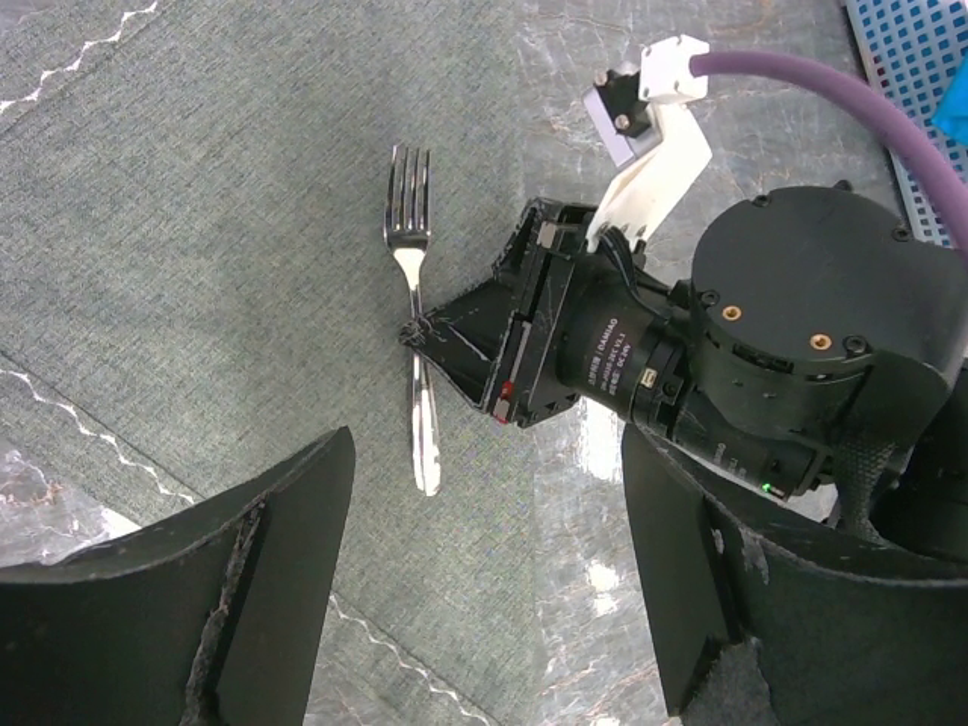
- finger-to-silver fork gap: 225 mm
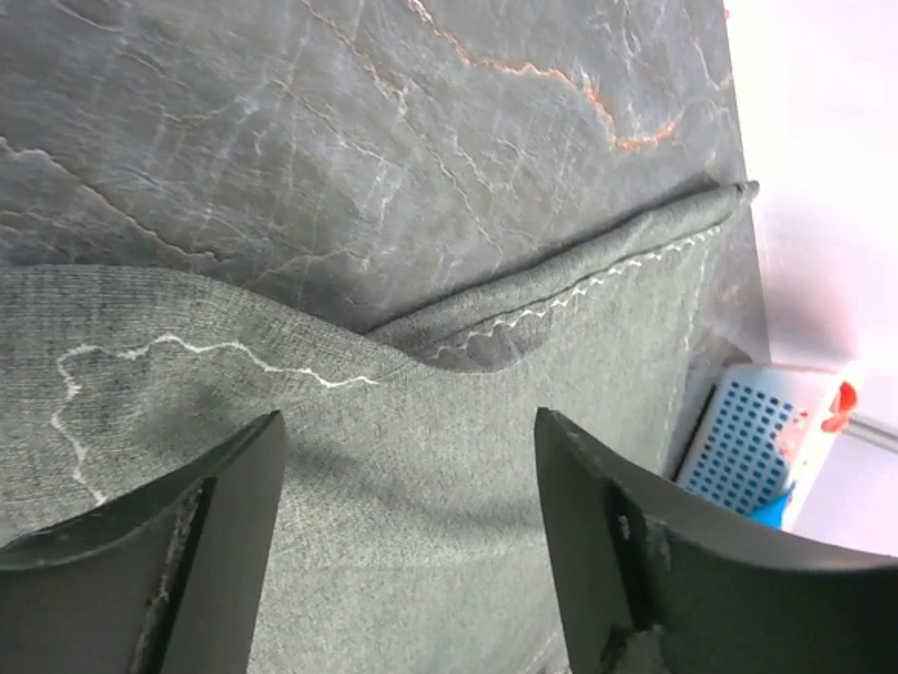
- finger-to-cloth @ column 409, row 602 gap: 223 mm
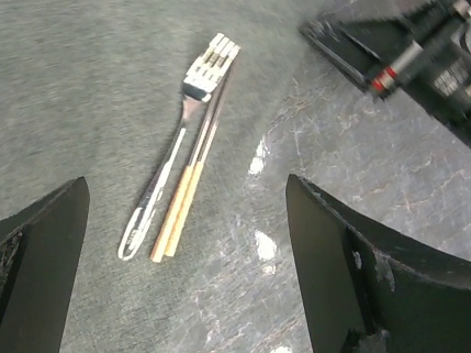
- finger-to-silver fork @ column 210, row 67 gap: 233 mm
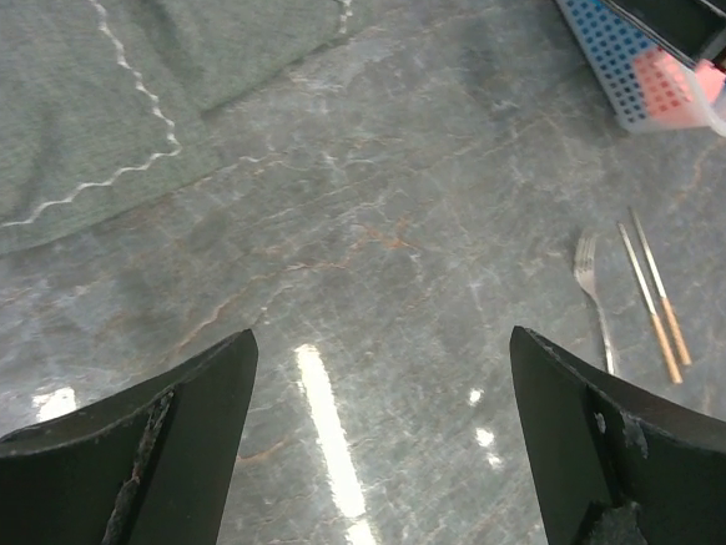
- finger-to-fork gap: 390 mm
